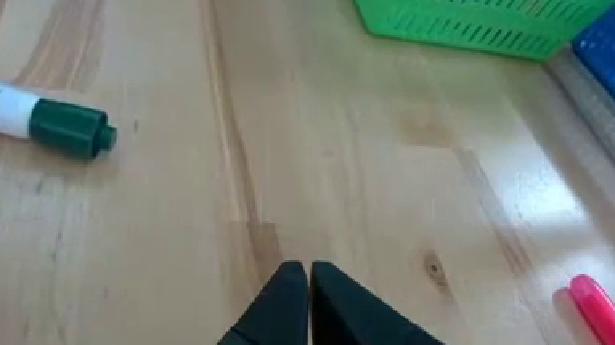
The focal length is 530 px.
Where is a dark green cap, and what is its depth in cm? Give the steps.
Location: (71, 129)
Endpoints: (29, 120), (114, 139)
Size in pixels = √((114 − 29)² + (139 − 120)²) = 87 px
Real size ≈ 2.9 cm
Depth = focal length × real size / size in pixels = 530 × 2.9 / 87 = 17.7 cm
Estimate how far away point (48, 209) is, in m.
0.175
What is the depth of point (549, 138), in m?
0.278
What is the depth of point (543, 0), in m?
0.283
